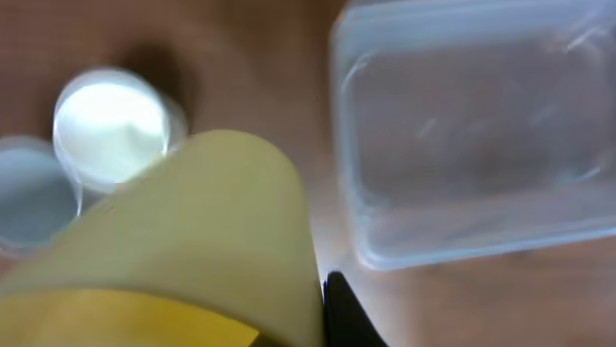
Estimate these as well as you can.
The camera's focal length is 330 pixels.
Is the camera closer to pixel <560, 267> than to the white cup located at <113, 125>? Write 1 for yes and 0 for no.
0

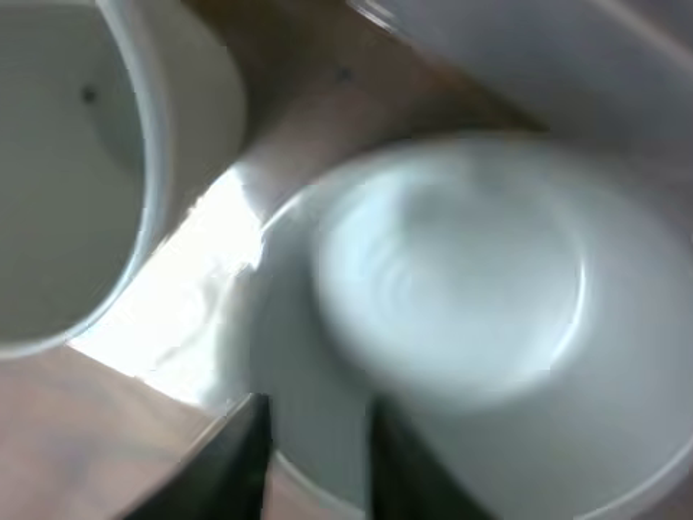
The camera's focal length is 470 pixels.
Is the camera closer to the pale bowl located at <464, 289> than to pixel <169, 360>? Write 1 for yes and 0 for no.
1

